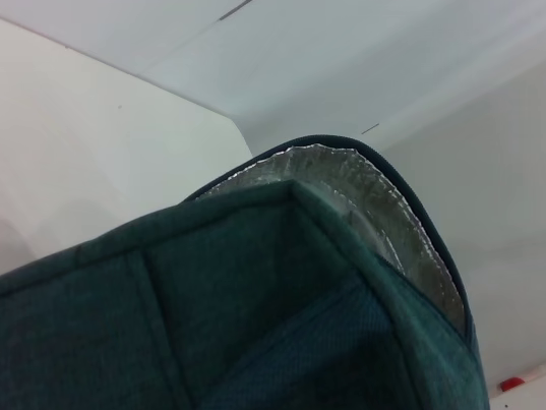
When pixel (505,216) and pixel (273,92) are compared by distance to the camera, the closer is pixel (273,92).
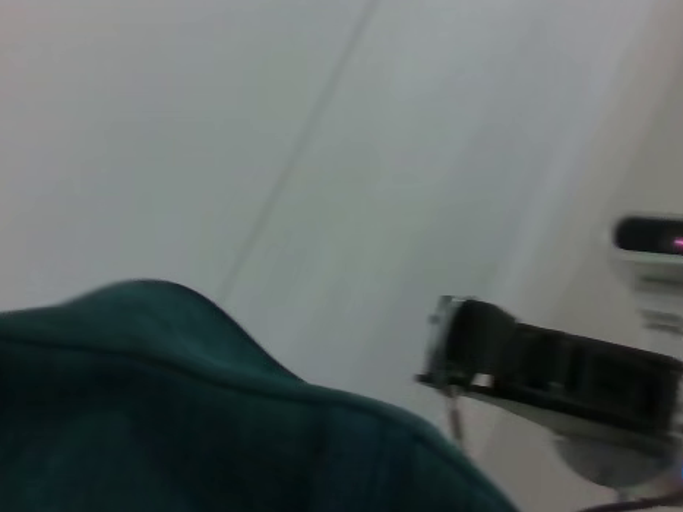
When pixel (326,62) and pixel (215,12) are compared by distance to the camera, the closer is pixel (215,12).
